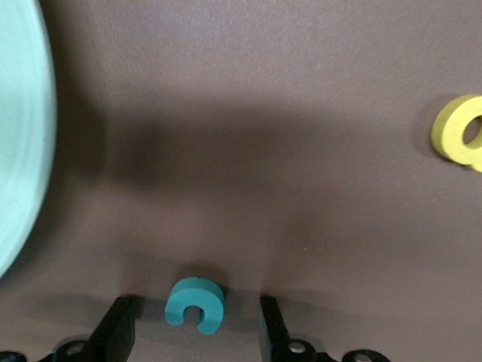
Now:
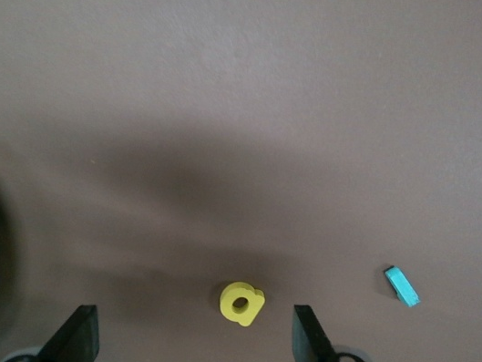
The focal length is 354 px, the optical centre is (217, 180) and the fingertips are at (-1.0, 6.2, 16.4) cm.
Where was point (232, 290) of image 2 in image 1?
[466, 103]
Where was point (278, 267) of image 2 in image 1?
out of view
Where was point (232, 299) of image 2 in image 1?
[466, 120]
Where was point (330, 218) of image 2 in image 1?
out of view
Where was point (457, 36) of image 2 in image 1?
out of view
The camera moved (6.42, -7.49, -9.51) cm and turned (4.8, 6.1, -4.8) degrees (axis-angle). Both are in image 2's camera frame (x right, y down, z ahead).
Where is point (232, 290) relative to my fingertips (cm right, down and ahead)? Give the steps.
Match in image 1: (466, 103)
Lens distortion: small
With the camera's turn undone = (466, 103) rotated by (-4.8, -6.1, 4.8) degrees = (415, 155)
Shift in x = 415 - 232 = 183 px
Pixels from centre = 415 - 217 = 198 px
Depth = (focal length × move right - pixels from centre × move ahead) / shift = (354 × 6.42 - 198 × (-9.51)) / 183 = (2272.68 - (-1882.98)) / 183 = 4155.66 / 183 = 22.7 cm
Right of the camera = (x - centre x) × depth / focal length = (232 - 217) × 22.7 / 354 = 1.0 cm
Down from the camera = (y - centre y) × depth / focal length = (290 - 180) × 22.7 / 354 = 7.1 cm
Offset = (right, down, depth) - fingertips = (1.0, 7.1, 22.7) - (-1.0, 6.2, 16.4) = (2.0, 0.9, 6.3) cm
Between the fingers? no
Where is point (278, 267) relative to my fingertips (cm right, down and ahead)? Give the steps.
Match in image 1: out of view, so can't triangulate
Depth by eye ≈ 22.4 cm
Right of the camera = (x - centre x) × depth / focal length = (278 - 217) × 22.4 / 354 = 3.9 cm
Down from the camera = (y - centre y) × depth / focal length = (267 - 180) × 22.4 / 354 = 5.5 cm
Offset = (right, down, depth) - fingertips = (3.9, 5.5, 22.4) - (-1.0, 6.2, 16.4) = (4.9, -0.7, 6.0) cm
Between the fingers? no
